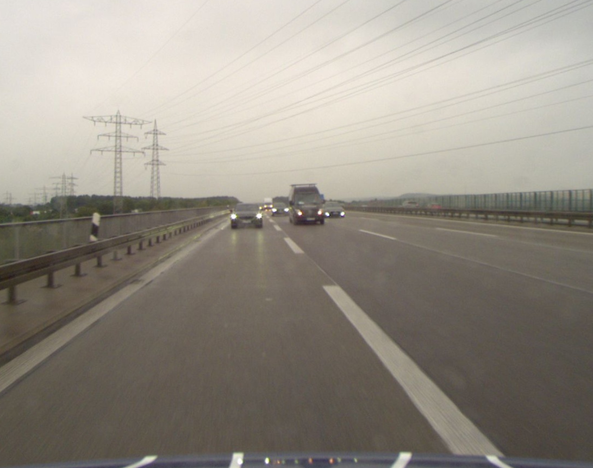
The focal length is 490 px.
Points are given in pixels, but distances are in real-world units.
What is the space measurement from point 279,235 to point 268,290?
48.3 feet

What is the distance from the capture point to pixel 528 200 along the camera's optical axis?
66145 millimetres

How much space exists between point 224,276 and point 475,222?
79.2ft

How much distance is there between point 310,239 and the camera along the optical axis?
21605mm

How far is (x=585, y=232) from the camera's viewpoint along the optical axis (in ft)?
74.9

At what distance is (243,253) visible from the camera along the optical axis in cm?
1645

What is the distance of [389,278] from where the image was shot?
11113 mm

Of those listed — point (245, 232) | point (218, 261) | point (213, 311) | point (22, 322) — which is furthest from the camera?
point (245, 232)

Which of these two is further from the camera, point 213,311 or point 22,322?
point 213,311

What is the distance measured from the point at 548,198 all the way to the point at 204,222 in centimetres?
4591

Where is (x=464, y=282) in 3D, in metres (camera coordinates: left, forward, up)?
(-3.26, 10.45, -0.95)

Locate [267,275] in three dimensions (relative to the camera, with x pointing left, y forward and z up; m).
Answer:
(0.77, 11.66, -0.96)

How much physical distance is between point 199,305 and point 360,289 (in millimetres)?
3307

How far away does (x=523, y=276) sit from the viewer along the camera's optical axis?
11328 millimetres

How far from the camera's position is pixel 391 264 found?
13419 mm

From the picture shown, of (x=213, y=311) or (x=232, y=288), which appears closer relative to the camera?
(x=213, y=311)

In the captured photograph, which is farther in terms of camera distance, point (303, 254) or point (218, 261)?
point (303, 254)

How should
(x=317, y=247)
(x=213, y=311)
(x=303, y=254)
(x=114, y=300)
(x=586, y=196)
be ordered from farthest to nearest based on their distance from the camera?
(x=586, y=196)
(x=317, y=247)
(x=303, y=254)
(x=114, y=300)
(x=213, y=311)

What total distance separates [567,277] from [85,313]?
9.65m

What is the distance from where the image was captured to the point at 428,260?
1413cm

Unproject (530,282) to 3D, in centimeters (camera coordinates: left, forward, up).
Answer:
(-449, 1043, -92)

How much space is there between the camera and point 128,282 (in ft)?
32.0

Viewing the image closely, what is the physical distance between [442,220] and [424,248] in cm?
2018
